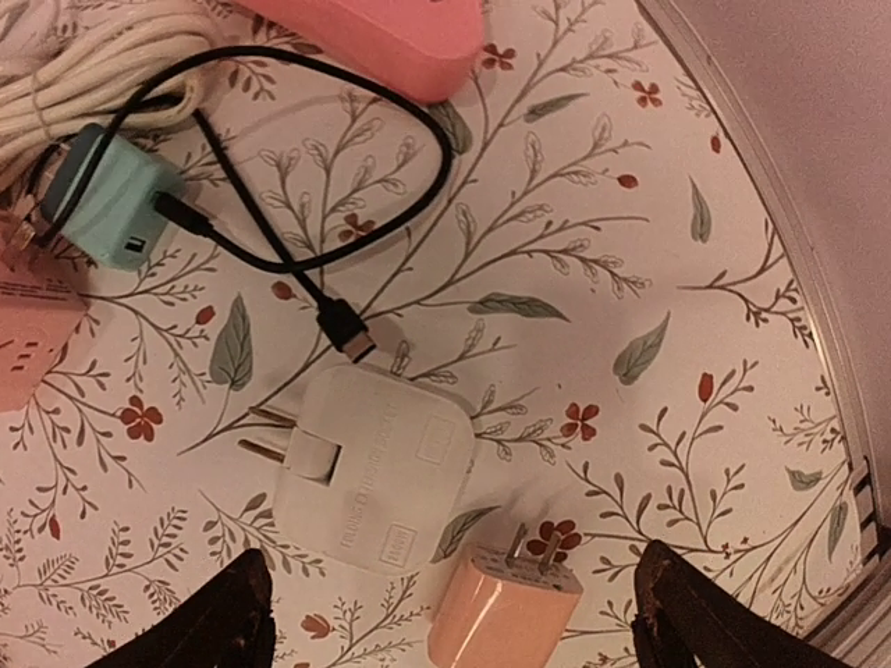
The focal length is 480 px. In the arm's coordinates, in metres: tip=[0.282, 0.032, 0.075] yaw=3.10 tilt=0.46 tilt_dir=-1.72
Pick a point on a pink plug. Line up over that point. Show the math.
Pink plug: pixel (42, 309)
Going straight down, the gripper lands at: (443, 503)
Gap right in the picture ≈ -0.137 m
Gap up in the picture ≈ 0.063 m
Picture right, in the arm's axes = (cos(yaw), sin(yaw)) = (cos(3.10), sin(3.10)) = (-0.999, 0.042)
Picture up, in the arm's axes = (-sin(yaw), cos(yaw)) = (-0.042, -0.999)
Move = gap right × picture right + gap up × picture up = -0.137 × (-0.999, 0.042) + 0.063 × (-0.042, -0.999) = (0.134, -0.069) m
Goal = tip + move = (0.282, 0.032) + (0.134, -0.069) = (0.416, -0.037) m
Length of the move = √(0.134² + (-0.069)²) = 0.151 m
Lined up before moving (within 0.02 m)? 0.151 ≥ 0.02, so no
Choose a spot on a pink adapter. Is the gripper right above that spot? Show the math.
Pink adapter: pixel (419, 48)
Going straight down, the gripper lands at: (443, 503)
Gap right in the picture ≈ -0.006 m
Gap up in the picture ≈ 0.140 m
Picture right, in the arm's axes = (cos(yaw), sin(yaw)) = (cos(3.10), sin(3.10)) = (-0.999, 0.042)
Picture up, in the arm's axes = (-sin(yaw), cos(yaw)) = (-0.042, -0.999)
Move = gap right × picture right + gap up × picture up = -0.006 × (-0.999, 0.042) + 0.140 × (-0.042, -0.999) = (0.000, -0.140) m
Goal = tip + move = (0.282, 0.032) + (0.000, -0.140) = (0.282, -0.108) m
Length of the move = √(0.000² + (-0.140)²) = 0.140 m
Lined up (within 0.02 m)? 0.140 ≥ 0.02, so no
